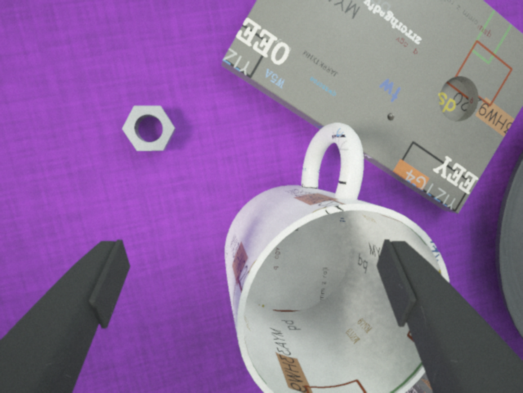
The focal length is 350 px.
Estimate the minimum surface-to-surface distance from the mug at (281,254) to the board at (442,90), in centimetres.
1.9
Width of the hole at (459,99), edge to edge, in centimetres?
3.0
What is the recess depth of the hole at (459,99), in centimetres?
0.9
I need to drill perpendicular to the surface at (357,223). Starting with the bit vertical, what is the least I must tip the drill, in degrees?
88
